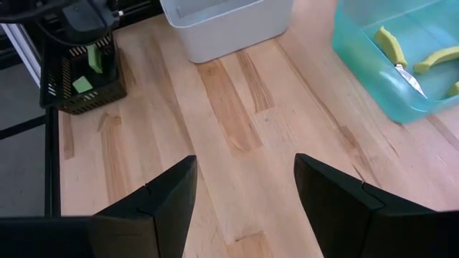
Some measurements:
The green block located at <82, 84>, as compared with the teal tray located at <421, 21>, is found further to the left in the image.
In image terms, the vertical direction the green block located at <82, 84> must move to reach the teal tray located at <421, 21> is up.
